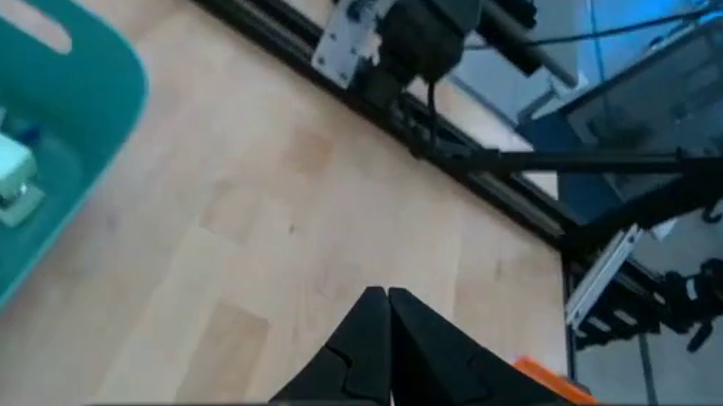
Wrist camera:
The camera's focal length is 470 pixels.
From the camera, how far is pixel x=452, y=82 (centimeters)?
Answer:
72.2 centimeters.
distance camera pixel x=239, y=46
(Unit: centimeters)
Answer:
50.4 centimeters.
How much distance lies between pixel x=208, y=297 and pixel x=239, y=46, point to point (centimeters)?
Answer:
28.4 centimeters.
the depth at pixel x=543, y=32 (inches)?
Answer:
33.8 inches.
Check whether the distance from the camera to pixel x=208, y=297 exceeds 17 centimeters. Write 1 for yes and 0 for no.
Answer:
1
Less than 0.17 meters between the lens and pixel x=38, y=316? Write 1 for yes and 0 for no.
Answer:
0
